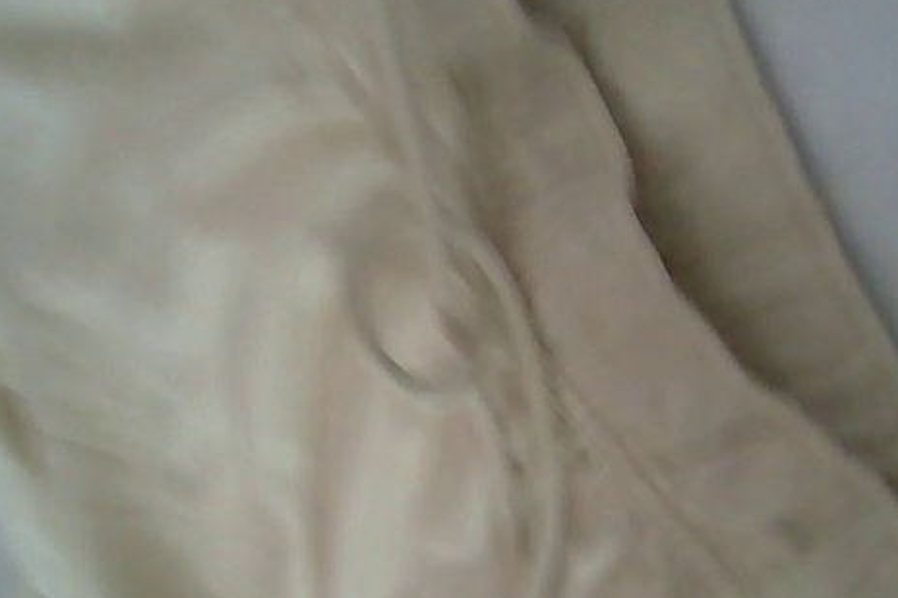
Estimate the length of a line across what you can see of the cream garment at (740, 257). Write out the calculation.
Actual span ≈ 3.2 cm
Endpoints: (682, 289), (824, 213)
Span in pixels = sqrt((824 - 682)^2 + (289 - 213)^2) = 161 px
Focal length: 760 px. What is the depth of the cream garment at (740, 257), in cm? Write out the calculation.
Distance from the camera = focal length * actual span / span in pixels = 760 * 3.2 / 161 = 15.1 cm
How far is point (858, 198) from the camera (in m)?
0.15
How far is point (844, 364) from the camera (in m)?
0.16
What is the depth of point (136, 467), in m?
0.32
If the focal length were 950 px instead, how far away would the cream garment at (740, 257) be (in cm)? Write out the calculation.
Distance from the camera = focal length * actual span / span in pixels = 950 * 3.2 / 161 = 18.9 cm
